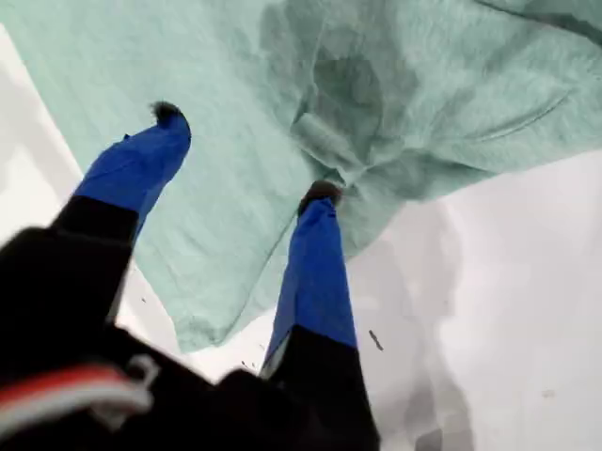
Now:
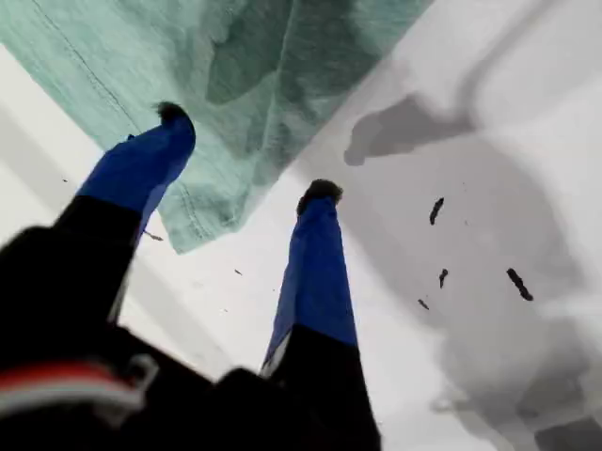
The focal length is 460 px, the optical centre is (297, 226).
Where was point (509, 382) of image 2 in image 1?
[377, 393]
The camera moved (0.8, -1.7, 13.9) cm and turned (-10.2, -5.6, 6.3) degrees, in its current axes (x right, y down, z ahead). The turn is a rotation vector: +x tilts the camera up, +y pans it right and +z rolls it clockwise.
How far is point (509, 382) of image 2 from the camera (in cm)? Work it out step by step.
Same point in image 1: (377, 393)
Lens distortion: small
With the camera's turn undone = (377, 393) rotated by (10.2, 5.6, -6.3) degrees = (433, 296)
Disparity in y = 296 - 382 = -86 px
Pixels from centre = 296 - 226 = 70 px
Depth = (focal length · move down - pixels from centre · move ahead) / disparity = (460 · (-1.7) - 70 · 13.9) / (-86) = (-782 - 973) / (-86) = -1755 / (-86) = 20.4 cm
